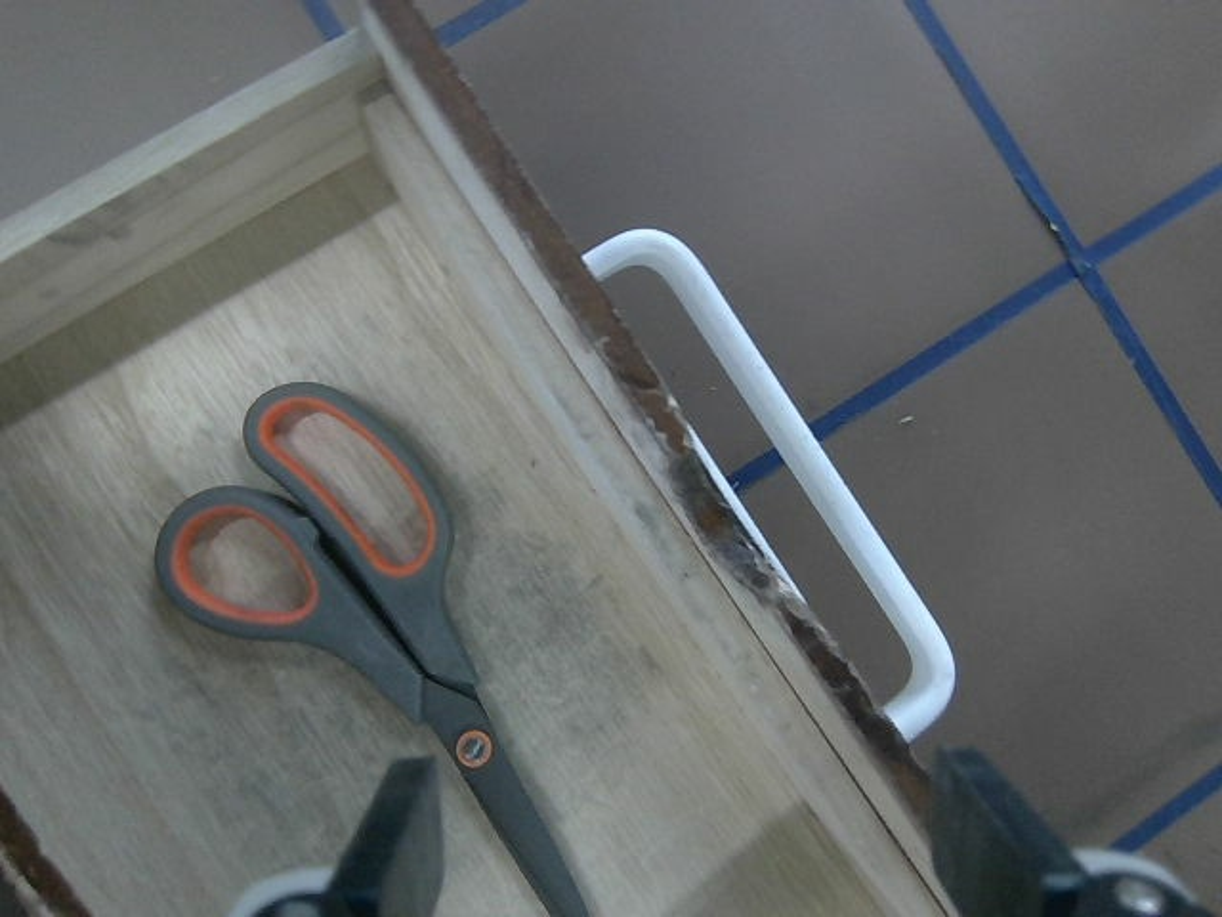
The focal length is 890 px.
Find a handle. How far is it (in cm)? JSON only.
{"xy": [405, 587], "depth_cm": 25.9}
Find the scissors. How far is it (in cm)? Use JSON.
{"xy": [371, 610], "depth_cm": 25.9}
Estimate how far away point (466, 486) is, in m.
0.27
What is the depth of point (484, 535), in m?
0.27
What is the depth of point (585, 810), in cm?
27.2
